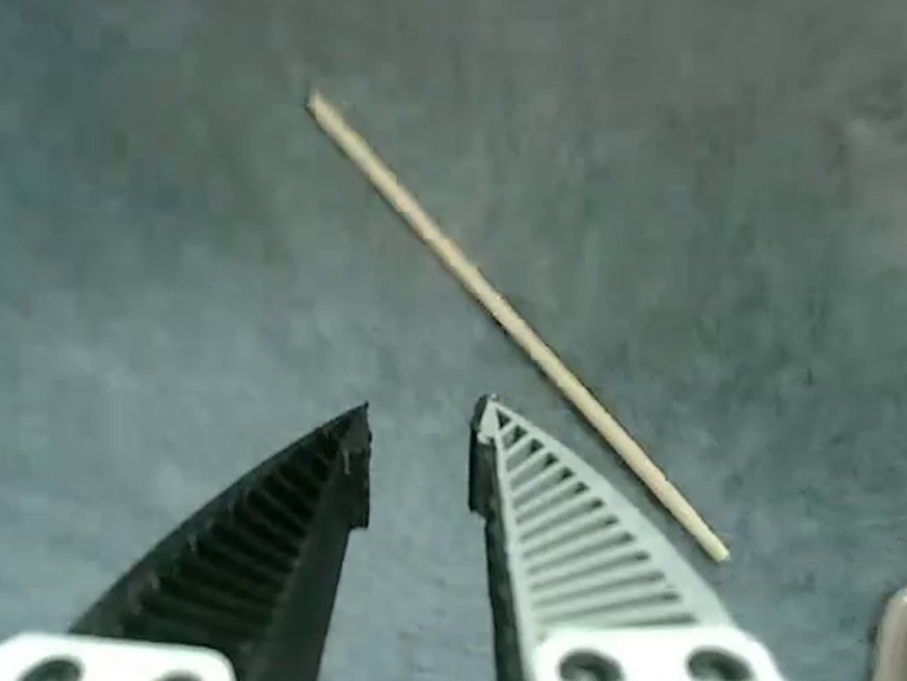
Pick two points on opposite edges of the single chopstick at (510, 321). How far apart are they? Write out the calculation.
True size ≈ 19.6 cm
Edges: (309, 98), (725, 558)
Size in the image = sqrt((725 - 309)^2 + (558 - 98)^2) = 620 px
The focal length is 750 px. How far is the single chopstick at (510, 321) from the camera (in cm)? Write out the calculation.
Distance = focal length * true size / size in the image = 750 * 19.6 / 620 = 23.7 cm
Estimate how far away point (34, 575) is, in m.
0.22
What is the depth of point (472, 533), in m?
0.22
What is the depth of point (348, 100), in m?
0.26
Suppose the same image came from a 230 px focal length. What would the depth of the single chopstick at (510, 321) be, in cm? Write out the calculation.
Distance = focal length * true size / size in the image = 230 * 19.6 / 620 = 7.3 cm
